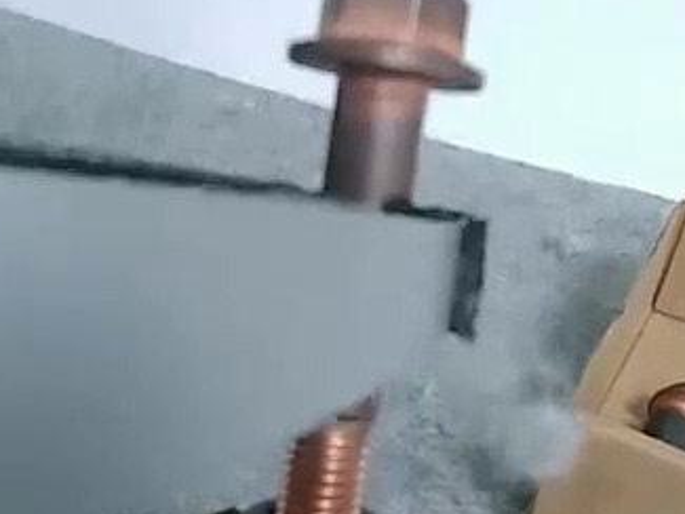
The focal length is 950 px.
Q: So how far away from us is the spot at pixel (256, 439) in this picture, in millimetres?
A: 76 millimetres
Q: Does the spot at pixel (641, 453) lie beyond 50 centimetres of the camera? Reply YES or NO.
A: NO
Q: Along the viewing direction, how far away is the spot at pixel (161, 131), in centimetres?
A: 47.6 centimetres
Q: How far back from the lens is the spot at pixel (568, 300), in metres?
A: 0.382 metres
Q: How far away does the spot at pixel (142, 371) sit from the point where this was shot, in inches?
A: 2.6 inches
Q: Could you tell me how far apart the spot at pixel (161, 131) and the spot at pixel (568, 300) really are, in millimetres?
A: 217 millimetres
